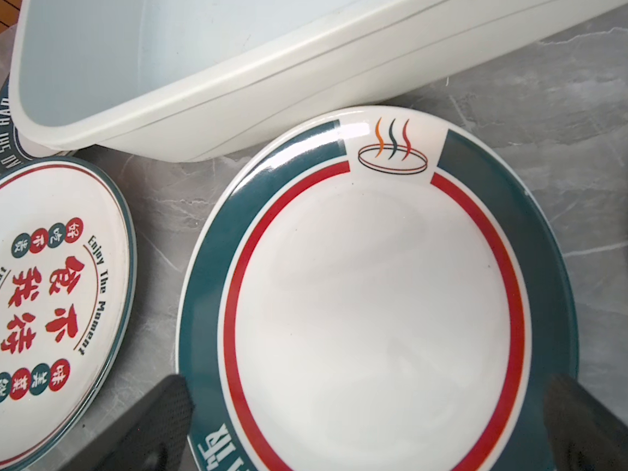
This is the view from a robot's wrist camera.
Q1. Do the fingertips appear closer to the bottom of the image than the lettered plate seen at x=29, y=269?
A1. yes

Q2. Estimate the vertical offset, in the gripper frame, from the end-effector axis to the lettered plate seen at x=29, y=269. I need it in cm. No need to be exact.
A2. 11 cm down

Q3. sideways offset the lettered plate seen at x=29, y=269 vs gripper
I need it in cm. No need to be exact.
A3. 27 cm left

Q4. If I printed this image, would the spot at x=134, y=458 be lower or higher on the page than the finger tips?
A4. lower

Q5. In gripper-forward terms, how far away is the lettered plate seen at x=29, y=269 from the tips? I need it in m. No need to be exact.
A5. 0.18 m

